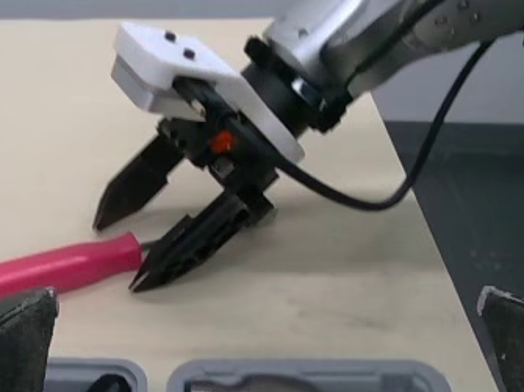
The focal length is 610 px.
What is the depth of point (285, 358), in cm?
26.7
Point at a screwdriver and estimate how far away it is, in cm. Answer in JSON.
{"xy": [75, 266], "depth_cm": 32.1}
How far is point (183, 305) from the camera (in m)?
0.316
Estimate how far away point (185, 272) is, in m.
0.331
